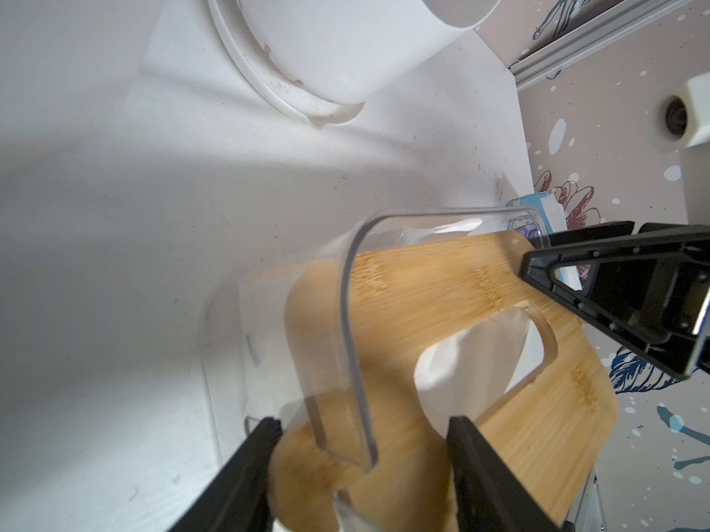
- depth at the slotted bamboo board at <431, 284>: 11.7 cm
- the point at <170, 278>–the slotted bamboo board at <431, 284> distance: 11.4 cm
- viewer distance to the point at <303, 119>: 18.8 cm
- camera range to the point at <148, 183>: 13.5 cm
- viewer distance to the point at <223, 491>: 6.6 cm
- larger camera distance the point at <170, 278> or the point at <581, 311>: the point at <581, 311>
